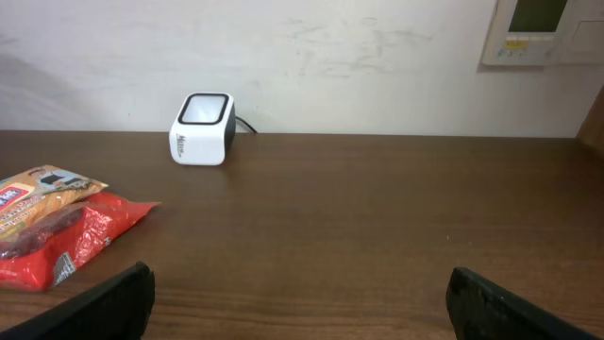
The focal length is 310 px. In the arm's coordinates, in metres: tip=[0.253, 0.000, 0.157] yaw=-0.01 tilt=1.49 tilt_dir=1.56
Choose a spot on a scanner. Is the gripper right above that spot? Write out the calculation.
Scanner: pixel (203, 127)
Going straight down, the gripper lands: below the image
Error right in the image ~ -0.157 m
Error up in the image ~ 0.389 m
Image right, in the arm's axes = (cos(yaw), sin(yaw)) = (cos(-0.01), sin(-0.01)) = (1.000, -0.010)
Image up, in the arm's axes = (-sin(yaw), cos(yaw)) = (0.010, 1.000)
Move = error right * image right + error up * image up = -0.157 * (1.000, -0.010) + 0.389 * (0.010, 1.000) = (-0.153, 0.391) m
Target = tip + move = (0.253, 0.000) + (-0.153, 0.391) = (0.100, 0.391) m
Distance to move = sqrt((-0.153)**2 + 0.391**2) = 0.420 m
Lined up (within 0.02 m)? 0.420 >= 0.02, so no
